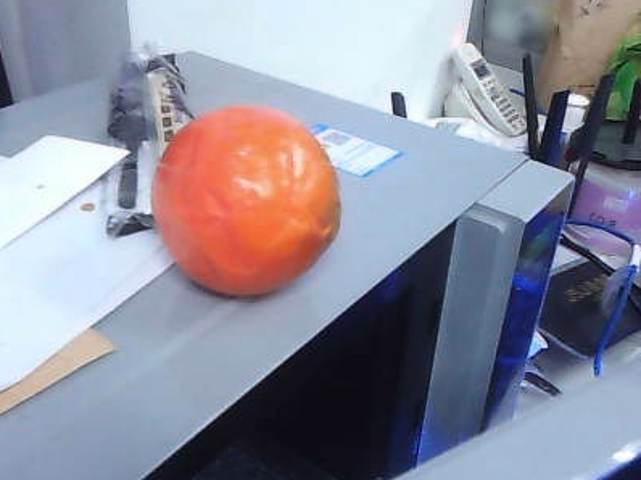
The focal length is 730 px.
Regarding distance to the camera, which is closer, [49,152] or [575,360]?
[49,152]

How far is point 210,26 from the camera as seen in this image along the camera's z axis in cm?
71.5

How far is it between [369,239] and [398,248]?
1.5cm

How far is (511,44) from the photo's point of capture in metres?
1.251

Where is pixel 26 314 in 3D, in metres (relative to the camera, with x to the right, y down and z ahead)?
(-0.117, 0.030, 0.293)

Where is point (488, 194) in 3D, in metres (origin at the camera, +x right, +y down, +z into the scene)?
(0.094, -0.026, 0.405)

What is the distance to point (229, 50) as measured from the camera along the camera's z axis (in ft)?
2.446

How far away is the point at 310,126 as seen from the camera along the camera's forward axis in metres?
0.466

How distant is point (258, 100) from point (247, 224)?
0.811ft

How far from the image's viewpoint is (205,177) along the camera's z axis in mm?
272

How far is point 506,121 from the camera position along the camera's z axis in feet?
3.428

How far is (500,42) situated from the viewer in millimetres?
1263

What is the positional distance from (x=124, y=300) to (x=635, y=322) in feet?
1.985

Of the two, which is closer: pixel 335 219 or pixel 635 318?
pixel 335 219

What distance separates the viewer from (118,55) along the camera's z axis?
26.56 inches

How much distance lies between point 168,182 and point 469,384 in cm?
25.5

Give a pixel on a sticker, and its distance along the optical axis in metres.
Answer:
[355, 150], 0.440 metres

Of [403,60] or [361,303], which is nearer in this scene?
[361,303]

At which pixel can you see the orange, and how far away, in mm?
[247, 200], 269 mm
